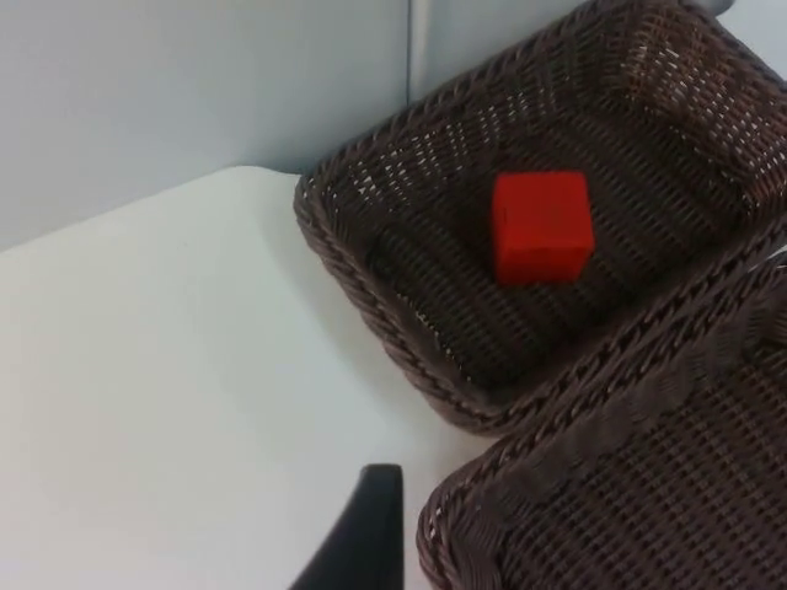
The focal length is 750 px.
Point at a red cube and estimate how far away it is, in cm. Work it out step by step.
Position in the image: (542, 224)
Endpoints: (539, 172), (546, 280)
Span in the image = sqrt((546 - 539)**2 + (280 - 172)**2) = 108 px
Physical span ~ 6.4 cm
Depth = focal length * physical span / span in the image = 750 * 6.4 / 108 = 44.4 cm
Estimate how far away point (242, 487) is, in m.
0.44
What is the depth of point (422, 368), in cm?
38.5
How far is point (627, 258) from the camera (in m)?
0.47
